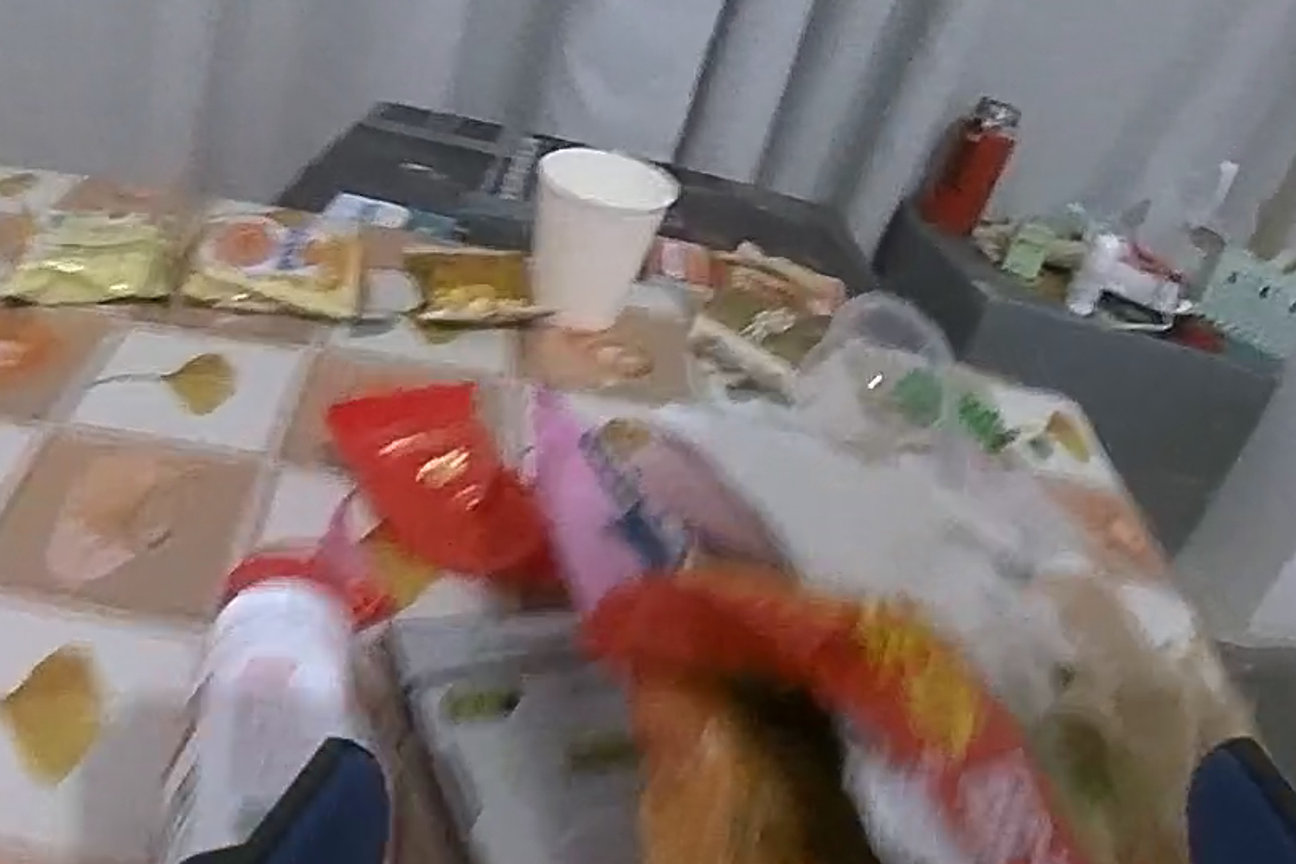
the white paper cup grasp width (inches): 2.7
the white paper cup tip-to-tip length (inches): 4.1
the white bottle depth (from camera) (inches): 8.4
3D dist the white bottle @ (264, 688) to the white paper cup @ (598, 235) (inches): 14.1
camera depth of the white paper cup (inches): 20.4
